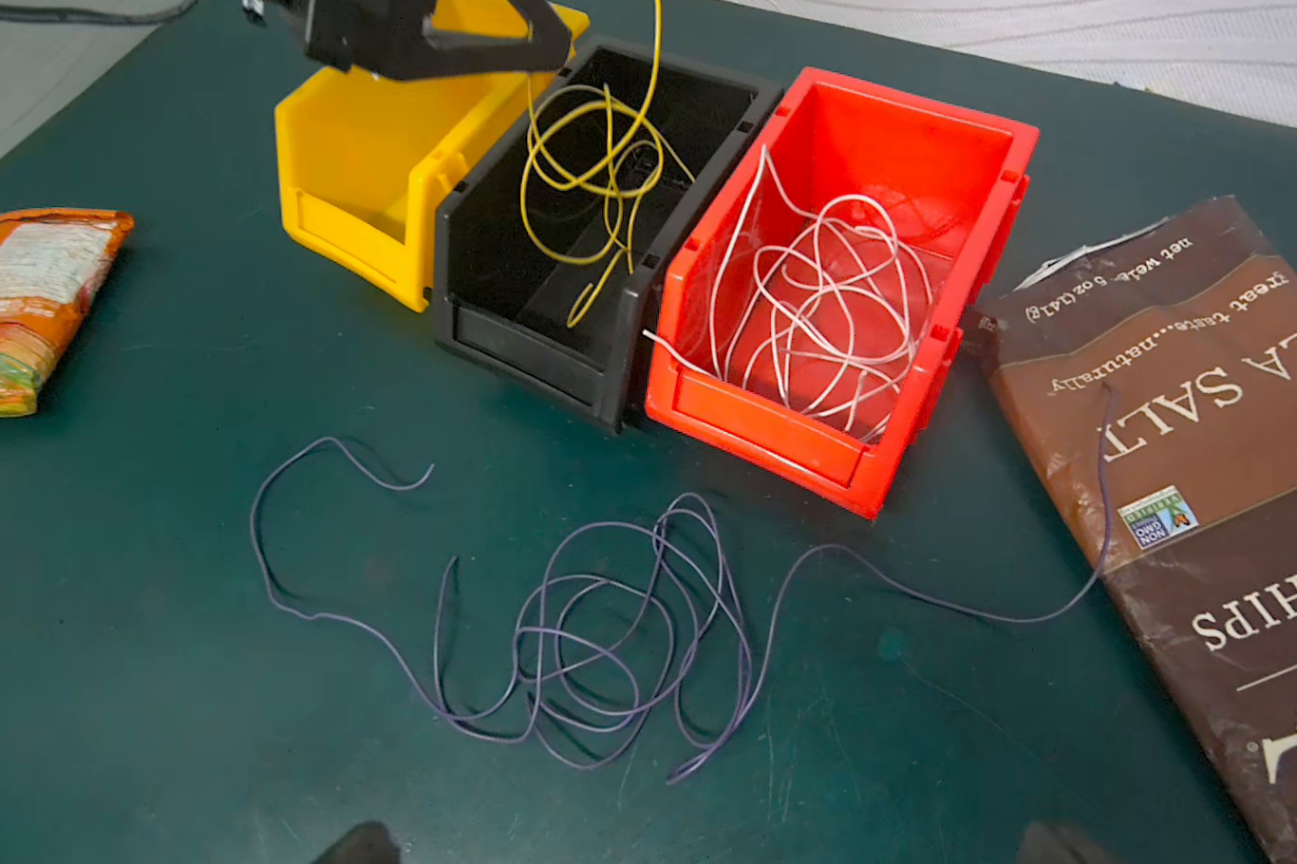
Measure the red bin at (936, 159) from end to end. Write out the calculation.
Physical span ≈ 19.1 cm
Edge pixels: (748, 460), (907, 94)
Span in pixels = √((907 - 748)² + (460 - 94)²) = 399 px
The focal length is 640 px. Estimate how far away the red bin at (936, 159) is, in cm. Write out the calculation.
Distance = focal length × physical span / span in pixels = 640 × 19.1 / 399 = 30.6 cm
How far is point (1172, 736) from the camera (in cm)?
26.2
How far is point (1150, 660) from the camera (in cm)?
26.7
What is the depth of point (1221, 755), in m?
0.247
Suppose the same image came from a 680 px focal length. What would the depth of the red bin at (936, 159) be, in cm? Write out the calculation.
Distance = focal length × physical span / span in pixels = 680 × 19.1 / 399 = 32.6 cm
